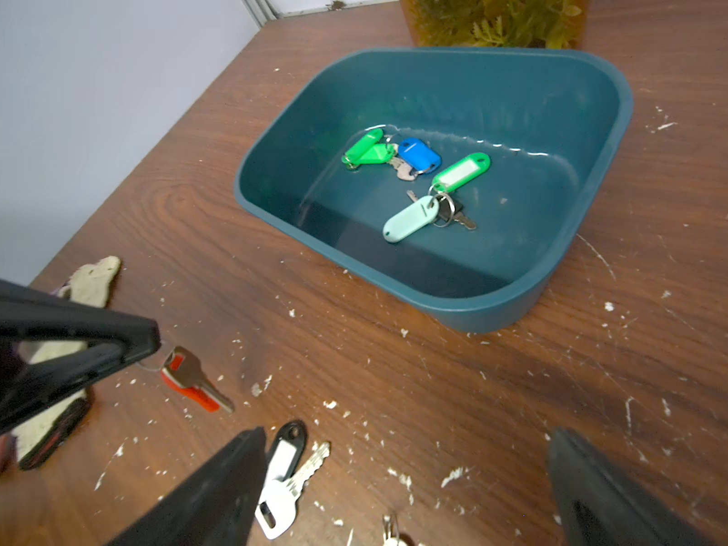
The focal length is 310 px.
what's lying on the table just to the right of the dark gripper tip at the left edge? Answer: it's a key with a red tag.
which is nearer, the dark-teal storage box at pixel <464, 311> or the pale tag at pixel <409, 219> Answer: the dark-teal storage box
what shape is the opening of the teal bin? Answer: a rounded rectangle
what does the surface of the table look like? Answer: it's brown wood grain with lots of pale chips and scratches.
